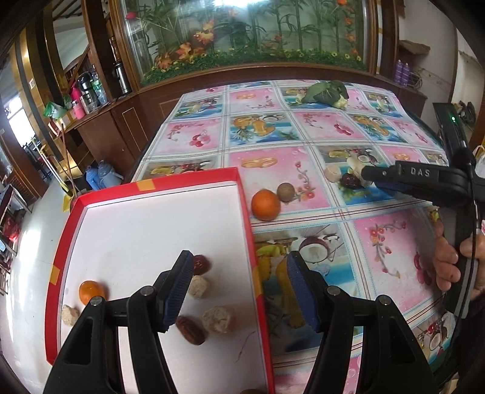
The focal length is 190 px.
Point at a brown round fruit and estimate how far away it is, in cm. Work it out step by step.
Position in the image: (285, 192)
Opposite edges: (281, 183), (290, 201)
Apparent size = sqrt((290 - 281)^2 + (201 - 183)^2) = 20 px
Real size: about 2.4 cm
Depth = focal length * real size / apparent size = 190 * 2.4 / 20 = 22.8 cm
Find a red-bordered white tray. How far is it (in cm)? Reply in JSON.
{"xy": [145, 230], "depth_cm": 20.1}
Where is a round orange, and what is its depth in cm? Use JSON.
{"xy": [266, 204], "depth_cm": 18.8}
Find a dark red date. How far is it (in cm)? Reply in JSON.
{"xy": [201, 263], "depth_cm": 16.1}
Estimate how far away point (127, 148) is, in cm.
121.9
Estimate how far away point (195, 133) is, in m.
0.35
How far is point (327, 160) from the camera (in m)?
0.26
